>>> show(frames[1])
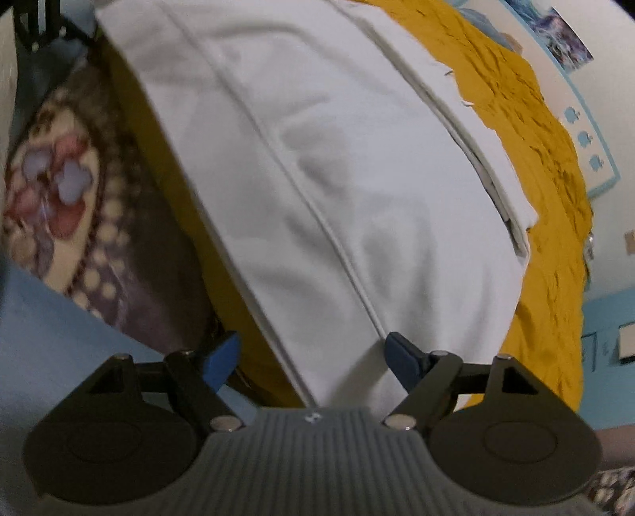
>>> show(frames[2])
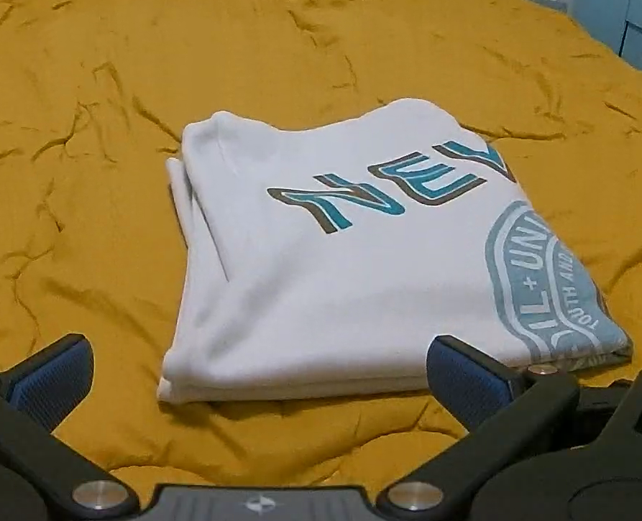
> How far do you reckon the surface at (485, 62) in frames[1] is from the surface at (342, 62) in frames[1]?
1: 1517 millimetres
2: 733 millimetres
1: 1517 millimetres
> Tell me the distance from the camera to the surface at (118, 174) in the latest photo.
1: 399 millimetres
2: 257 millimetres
1: 399 millimetres
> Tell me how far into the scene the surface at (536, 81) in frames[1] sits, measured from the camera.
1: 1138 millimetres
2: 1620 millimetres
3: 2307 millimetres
1: 1138 millimetres
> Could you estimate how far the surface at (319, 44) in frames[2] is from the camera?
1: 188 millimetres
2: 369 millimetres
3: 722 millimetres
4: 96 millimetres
3: 722 millimetres
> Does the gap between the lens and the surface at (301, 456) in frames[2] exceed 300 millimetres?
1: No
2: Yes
1: No
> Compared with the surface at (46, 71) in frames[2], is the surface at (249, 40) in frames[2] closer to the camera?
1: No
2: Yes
1: No
